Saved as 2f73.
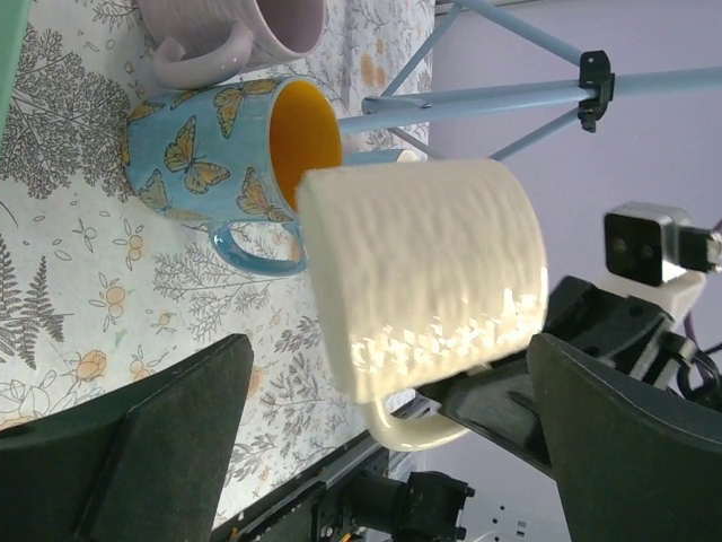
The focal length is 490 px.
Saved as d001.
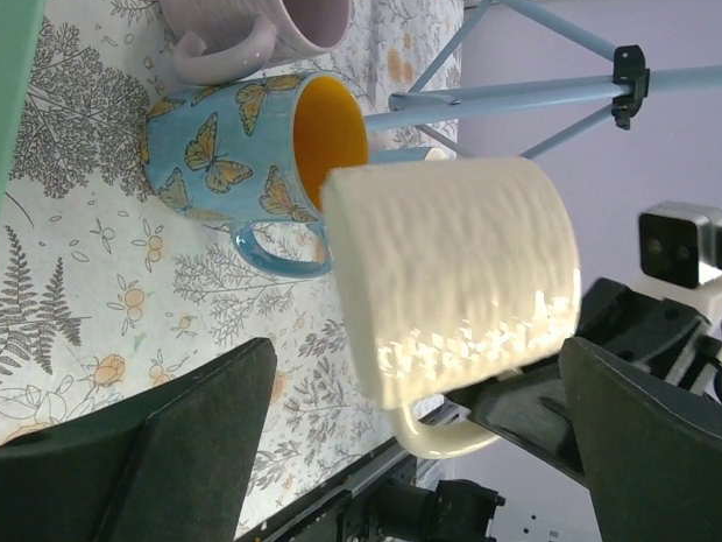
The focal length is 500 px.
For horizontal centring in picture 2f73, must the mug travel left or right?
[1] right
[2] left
1
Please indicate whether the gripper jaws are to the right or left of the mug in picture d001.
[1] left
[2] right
2
